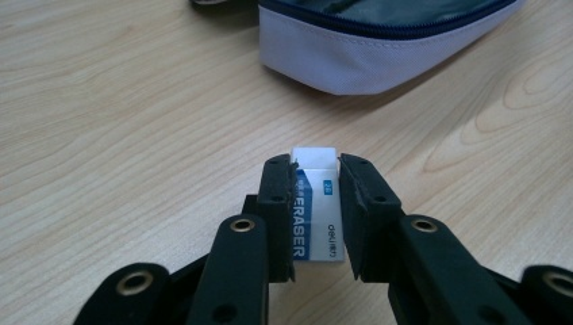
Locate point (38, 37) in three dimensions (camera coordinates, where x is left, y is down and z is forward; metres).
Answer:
(0.185, -0.094, 0.218)

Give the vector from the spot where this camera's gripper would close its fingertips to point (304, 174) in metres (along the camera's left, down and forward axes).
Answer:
(0.003, -0.002, 0.004)

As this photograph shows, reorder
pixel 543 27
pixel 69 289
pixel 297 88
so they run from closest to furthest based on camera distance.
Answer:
pixel 69 289, pixel 297 88, pixel 543 27

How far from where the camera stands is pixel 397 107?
6.87 inches

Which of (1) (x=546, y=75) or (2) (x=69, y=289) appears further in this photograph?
(1) (x=546, y=75)

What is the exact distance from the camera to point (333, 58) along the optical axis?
14.2cm

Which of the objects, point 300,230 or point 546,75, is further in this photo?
point 546,75

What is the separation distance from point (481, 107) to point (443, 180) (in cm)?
6.4

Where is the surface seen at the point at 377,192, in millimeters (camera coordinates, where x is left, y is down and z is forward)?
(-25, 8, 79)

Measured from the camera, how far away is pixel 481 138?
0.529 ft

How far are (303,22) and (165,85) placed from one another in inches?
3.83

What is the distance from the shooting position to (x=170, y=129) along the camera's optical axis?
165mm

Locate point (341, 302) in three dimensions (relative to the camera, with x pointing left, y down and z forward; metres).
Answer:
(-0.022, 0.055, 0.114)

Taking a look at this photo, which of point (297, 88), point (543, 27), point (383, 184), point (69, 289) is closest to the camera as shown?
point (383, 184)

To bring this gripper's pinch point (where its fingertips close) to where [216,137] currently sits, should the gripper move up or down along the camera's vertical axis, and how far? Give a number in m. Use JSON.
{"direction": "up", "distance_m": 0.020}

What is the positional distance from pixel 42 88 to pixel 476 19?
25.4 cm

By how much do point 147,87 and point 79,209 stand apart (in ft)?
0.28

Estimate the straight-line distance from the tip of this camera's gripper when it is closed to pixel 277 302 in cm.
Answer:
5.0

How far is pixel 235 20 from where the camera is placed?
0.23m

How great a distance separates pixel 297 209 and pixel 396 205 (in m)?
0.04

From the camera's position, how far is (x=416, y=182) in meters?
0.14

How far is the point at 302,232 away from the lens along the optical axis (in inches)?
3.79

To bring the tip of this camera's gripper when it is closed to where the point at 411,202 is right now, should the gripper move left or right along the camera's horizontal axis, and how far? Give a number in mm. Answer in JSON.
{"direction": "right", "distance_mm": 49}

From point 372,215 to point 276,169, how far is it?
0.113 feet

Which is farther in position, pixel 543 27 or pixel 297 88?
pixel 543 27

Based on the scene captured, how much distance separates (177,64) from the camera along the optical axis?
0.20m

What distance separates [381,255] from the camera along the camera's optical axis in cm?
7.8
